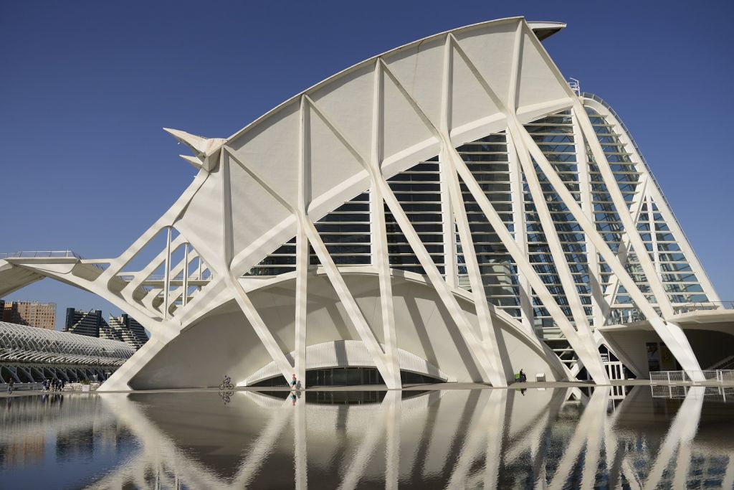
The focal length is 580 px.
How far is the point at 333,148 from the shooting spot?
3334cm

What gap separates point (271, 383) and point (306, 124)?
1536 cm

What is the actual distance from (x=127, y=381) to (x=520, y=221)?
23.4 m

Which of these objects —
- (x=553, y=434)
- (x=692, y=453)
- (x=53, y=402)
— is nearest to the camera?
(x=692, y=453)

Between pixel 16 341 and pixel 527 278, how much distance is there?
5626 cm

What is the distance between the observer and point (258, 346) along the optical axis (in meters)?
33.2

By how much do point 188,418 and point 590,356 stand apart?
19.5 m

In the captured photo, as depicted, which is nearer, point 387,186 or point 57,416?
point 57,416

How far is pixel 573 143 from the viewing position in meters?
36.1

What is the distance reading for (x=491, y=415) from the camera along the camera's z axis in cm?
1498

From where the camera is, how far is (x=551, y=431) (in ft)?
37.5

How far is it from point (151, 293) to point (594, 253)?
27.4 m

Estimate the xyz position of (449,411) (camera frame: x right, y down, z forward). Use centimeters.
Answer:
(231, 464, 1619)

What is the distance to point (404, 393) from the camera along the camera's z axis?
25312 mm

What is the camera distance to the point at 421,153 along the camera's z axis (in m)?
34.4

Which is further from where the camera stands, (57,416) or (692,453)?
(57,416)

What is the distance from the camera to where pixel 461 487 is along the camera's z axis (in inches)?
267

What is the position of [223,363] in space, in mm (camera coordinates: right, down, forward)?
(-8171, 6725, 33000)

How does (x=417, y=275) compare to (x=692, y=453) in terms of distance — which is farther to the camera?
(x=417, y=275)

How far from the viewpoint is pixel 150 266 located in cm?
3275

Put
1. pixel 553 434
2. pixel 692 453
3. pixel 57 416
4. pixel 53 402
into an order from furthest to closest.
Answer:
1. pixel 53 402
2. pixel 57 416
3. pixel 553 434
4. pixel 692 453

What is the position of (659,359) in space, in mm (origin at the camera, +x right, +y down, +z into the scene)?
(16749, 6576, 33281)

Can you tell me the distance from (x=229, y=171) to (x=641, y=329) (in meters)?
24.3
